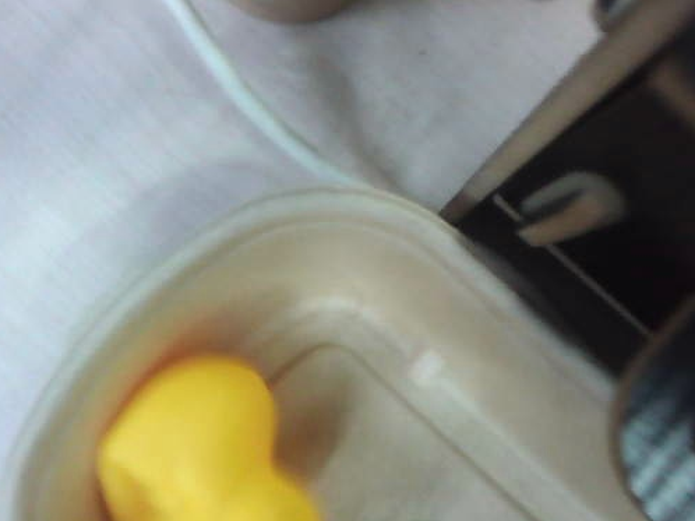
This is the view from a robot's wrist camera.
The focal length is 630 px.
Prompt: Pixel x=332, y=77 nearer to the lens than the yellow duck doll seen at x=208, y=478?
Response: No.

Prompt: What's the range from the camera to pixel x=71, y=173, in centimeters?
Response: 17.6 cm.

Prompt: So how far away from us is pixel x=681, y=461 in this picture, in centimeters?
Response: 9.5 cm.

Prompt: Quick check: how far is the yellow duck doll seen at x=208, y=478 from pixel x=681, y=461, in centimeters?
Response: 8.7 cm.

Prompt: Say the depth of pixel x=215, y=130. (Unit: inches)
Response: 7.0 in.

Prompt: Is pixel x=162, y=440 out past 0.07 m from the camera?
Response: Yes.

